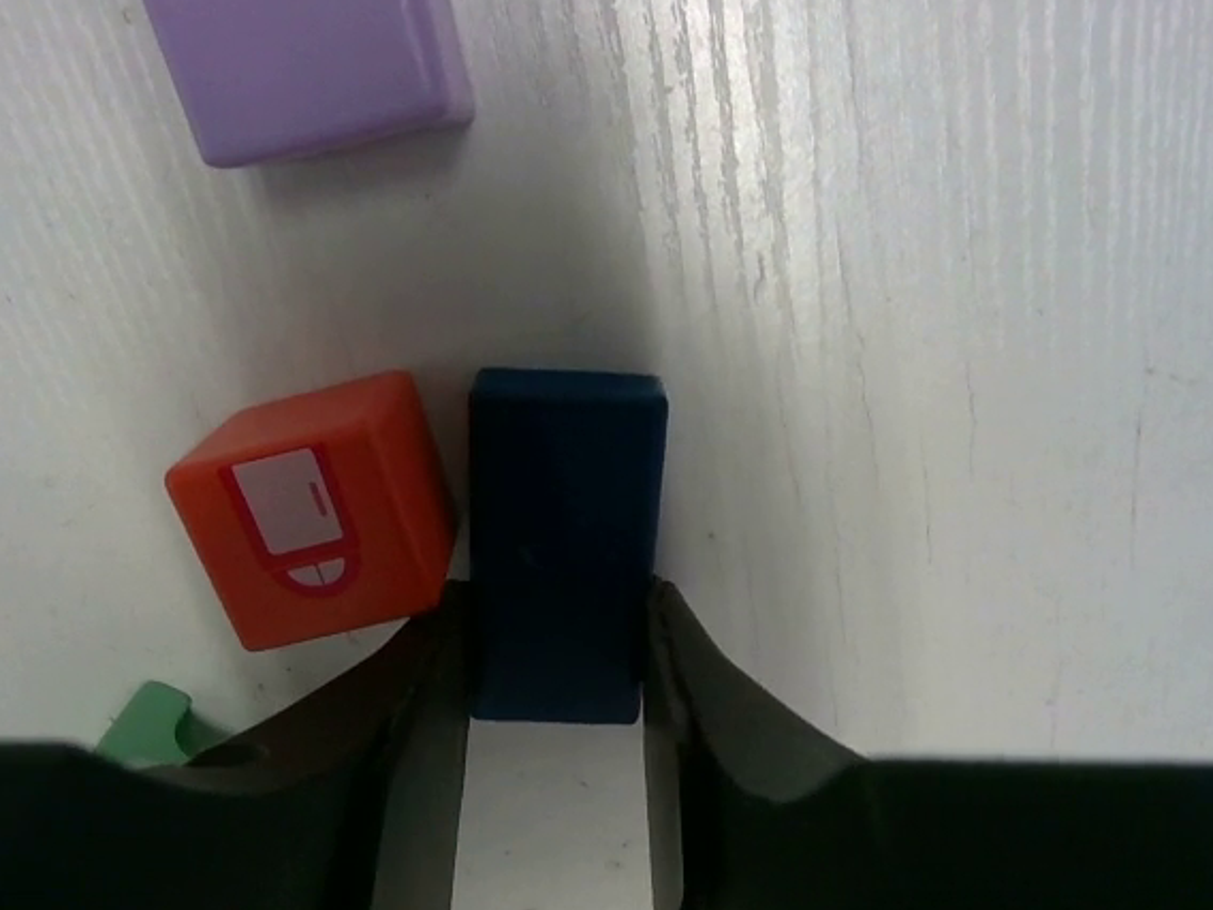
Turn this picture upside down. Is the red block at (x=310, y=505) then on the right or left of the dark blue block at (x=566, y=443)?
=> right
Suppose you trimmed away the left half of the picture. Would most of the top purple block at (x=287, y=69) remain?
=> no
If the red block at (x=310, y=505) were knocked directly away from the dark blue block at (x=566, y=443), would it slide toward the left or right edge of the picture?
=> left
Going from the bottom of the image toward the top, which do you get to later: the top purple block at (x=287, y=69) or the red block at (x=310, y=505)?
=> the top purple block
